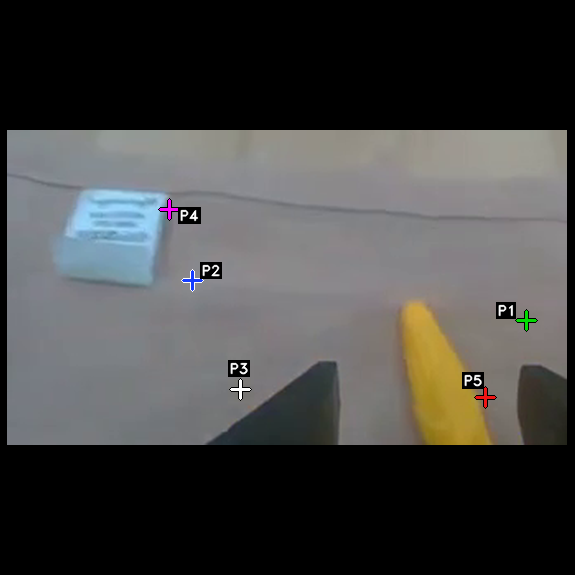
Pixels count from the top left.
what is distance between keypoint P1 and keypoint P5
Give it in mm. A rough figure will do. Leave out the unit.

24

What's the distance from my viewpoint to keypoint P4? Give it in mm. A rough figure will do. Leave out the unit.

163

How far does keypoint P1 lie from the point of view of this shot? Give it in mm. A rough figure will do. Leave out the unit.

134

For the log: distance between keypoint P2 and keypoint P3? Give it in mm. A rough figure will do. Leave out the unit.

34

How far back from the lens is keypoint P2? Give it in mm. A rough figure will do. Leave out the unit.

153

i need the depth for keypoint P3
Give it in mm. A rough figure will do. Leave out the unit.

139

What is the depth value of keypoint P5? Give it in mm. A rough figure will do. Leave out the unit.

128

